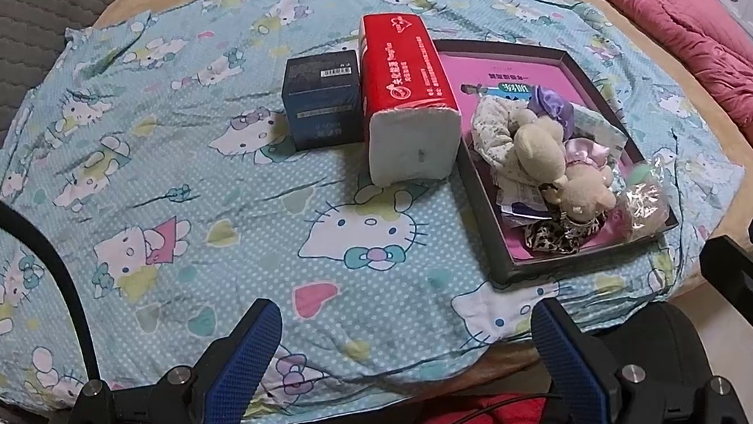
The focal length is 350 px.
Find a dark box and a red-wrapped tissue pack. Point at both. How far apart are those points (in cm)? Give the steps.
Dark box: at (320, 94), depth ≈ 29.9 cm
Red-wrapped tissue pack: at (413, 119), depth ≈ 26.2 cm
Gap across the image ≈ 9.2 cm
Depth gap = 29.9 - 26.2 = 3.7 cm
Total distance = √(gap across the image² + depth gap²) = √(9.2² + 3.7²) = 9.9 cm
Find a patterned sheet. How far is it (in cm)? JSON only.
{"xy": [151, 155], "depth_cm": 30.7}
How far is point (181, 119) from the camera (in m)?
0.34
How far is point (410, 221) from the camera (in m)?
0.31
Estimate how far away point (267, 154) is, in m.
0.33
